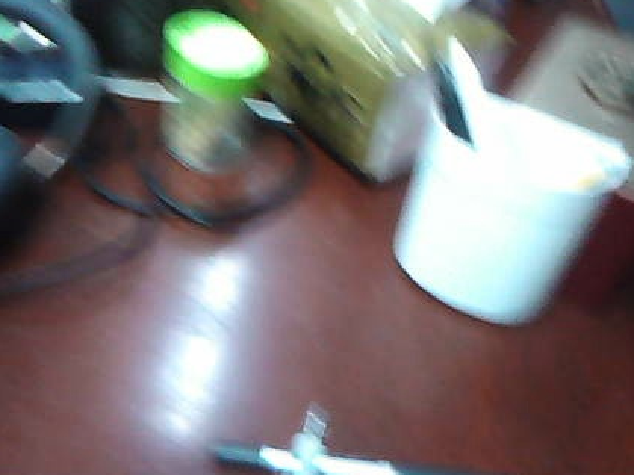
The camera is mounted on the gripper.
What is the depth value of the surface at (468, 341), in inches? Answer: 14.2 inches
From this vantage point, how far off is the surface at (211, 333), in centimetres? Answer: 34.2 centimetres
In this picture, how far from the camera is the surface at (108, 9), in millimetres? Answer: 437 millimetres
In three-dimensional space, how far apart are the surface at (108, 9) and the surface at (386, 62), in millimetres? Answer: 185 millimetres
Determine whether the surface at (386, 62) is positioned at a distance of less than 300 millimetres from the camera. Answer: no
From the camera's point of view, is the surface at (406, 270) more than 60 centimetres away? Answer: no
